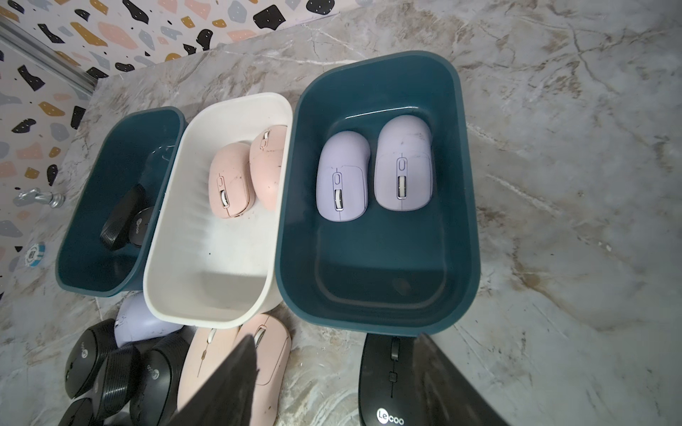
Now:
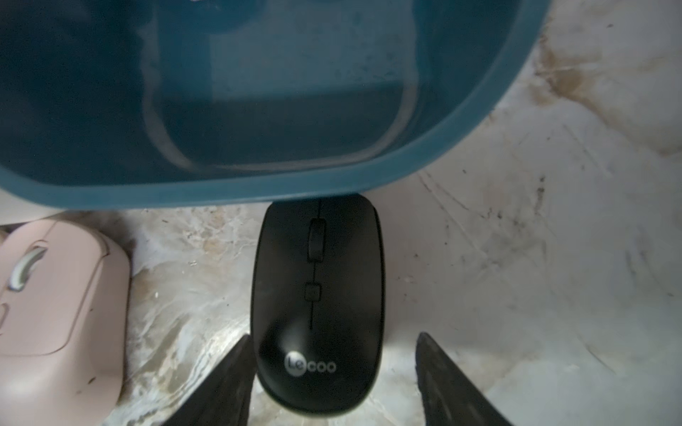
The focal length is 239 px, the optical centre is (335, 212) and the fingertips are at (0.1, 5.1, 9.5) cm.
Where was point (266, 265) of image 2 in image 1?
[368, 358]
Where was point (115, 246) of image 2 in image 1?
[288, 332]
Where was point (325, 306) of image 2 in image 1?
[399, 385]
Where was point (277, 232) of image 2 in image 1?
[375, 341]
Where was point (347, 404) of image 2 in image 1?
out of view
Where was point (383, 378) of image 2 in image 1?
out of view
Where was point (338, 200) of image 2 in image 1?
[407, 337]
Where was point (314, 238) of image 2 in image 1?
[394, 348]
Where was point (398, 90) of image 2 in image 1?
[438, 273]
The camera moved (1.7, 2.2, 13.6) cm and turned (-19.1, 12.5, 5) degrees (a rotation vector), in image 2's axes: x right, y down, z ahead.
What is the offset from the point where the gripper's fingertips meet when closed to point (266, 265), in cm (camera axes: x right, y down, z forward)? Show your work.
Same point in image 1: (368, 358)
Lens distortion: small
Without the rotation = (368, 358) rotated by (19.1, -12.5, -5) degrees = (322, 263)
Shift in x = 322 - 266 = 56 px
Pixels from centre = 322 - 335 = -13 px
Depth = (focal length * move right - pixels from centre * move ahead) / shift = (239 * 1.7 - (-13) * 13.6) / 56 = (406.3 - (-176.8)) / 56 = 583.1 / 56 = 10.4 cm
Right of the camera = (x - centre x) * depth / focal length = (266 - 335) * 10.4 / 239 = -3.0 cm
Down from the camera = (y - centre y) * depth / focal length = (265 - 212) * 10.4 / 239 = 2.3 cm
Offset = (right, down, depth) - fingertips = (-3.0, 2.3, 10.4) - (0.1, 5.1, 9.5) = (-3.1, -2.8, 0.9) cm
Is that point where the fingertips would close? no
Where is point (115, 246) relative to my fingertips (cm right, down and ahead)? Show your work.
Same point in image 1: (288, 332)
Lens distortion: small
Without the rotation = (288, 332) rotated by (19.1, -12.5, -5) degrees = (246, 253)
Shift in x = 246 - 115 = 131 px
Pixels from centre = 246 - 335 = -89 px
Depth = (focal length * move right - pixels from centre * move ahead) / shift = (239 * 1.7 - (-89) * 13.6) / 131 = (406.3 - (-1210.4)) / 131 = 1616.7 / 131 = 12.3 cm
Right of the camera = (x - centre x) * depth / focal length = (115 - 335) * 12.3 / 239 = -11.3 cm
Down from the camera = (y - centre y) * depth / focal length = (246 - 212) * 12.3 / 239 = 1.7 cm
Offset = (right, down, depth) - fingertips = (-11.3, 1.7, 12.3) - (0.1, 5.1, 9.5) = (-11.4, -3.4, 2.8) cm
Is that point where the fingertips would close? no
